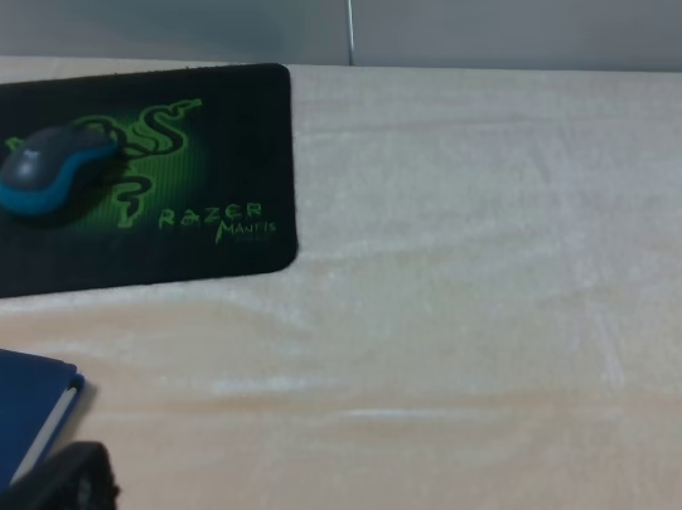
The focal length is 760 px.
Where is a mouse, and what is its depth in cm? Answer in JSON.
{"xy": [44, 175], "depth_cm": 49.5}
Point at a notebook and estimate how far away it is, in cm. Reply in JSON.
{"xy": [28, 393], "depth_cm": 41.8}
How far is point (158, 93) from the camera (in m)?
0.603
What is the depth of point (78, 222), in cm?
51.3
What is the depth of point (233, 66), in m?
0.630
